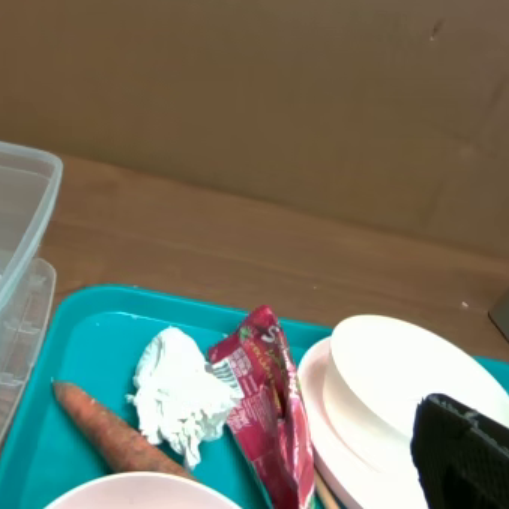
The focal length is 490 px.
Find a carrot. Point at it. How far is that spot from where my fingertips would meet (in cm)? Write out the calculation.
Where the fingertips would meet: at (178, 413), depth ≈ 9.5 cm
Carrot: at (114, 430), depth ≈ 25.8 cm
Forward = object depth - fingertip depth = 25.8 - 9.5 = 16.3 cm
Right of the fingertips ≈ -3.5 cm
Down from the fingertips ≈ 6.7 cm
Straight-line distance = √(forward² + right² + down²) = √(16.3² + (-3.5)² + 6.7²) = 18.0 cm
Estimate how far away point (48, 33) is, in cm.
55.0
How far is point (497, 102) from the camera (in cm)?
55.2
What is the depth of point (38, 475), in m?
0.249
